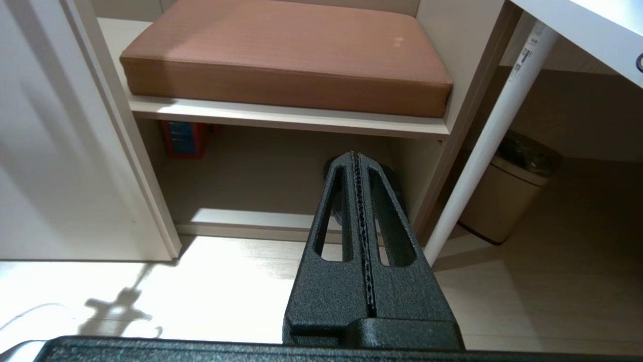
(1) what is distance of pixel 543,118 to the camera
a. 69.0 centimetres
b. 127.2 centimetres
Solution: b. 127.2 centimetres
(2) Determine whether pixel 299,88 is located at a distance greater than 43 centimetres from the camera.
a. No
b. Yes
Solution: b. Yes
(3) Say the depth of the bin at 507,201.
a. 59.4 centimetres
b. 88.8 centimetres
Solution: b. 88.8 centimetres
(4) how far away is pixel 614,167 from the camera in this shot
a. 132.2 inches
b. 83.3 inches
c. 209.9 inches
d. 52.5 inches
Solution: d. 52.5 inches
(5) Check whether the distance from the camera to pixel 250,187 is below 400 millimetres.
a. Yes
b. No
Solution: b. No
